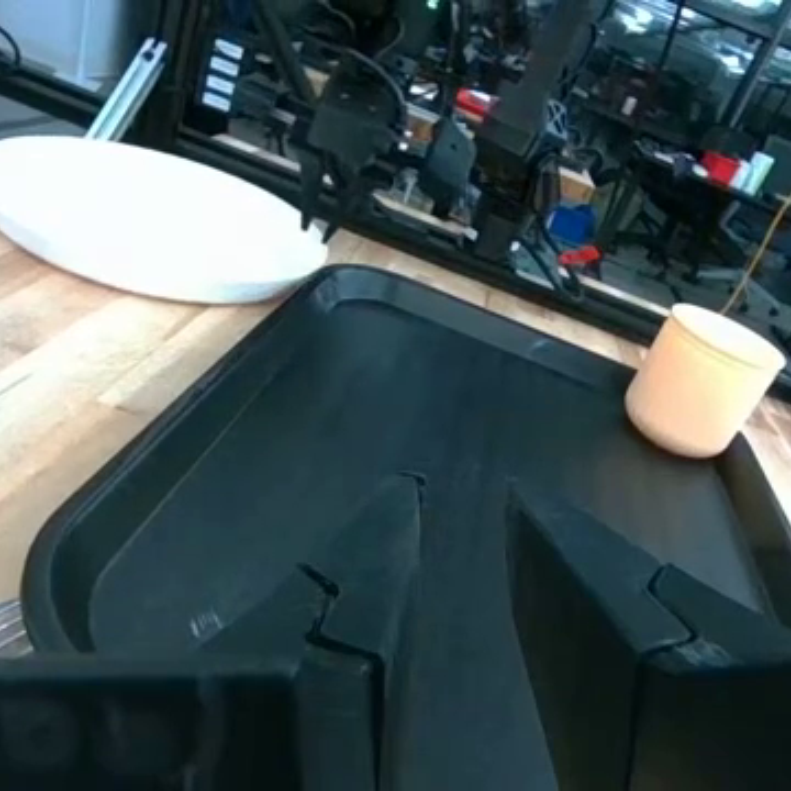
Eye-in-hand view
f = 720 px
If someone looks at this photo as it is, which side, right or left, should they search for the cup?
right
Is the cup in the direction the gripper goes when it moves right in the camera image?
yes
